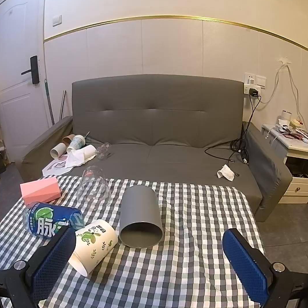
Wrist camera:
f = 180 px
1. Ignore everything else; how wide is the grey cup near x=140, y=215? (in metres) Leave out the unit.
0.065
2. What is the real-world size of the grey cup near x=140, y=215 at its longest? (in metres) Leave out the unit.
0.114
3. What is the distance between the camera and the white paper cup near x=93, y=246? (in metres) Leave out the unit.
0.232
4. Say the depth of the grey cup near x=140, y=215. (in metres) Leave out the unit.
0.263
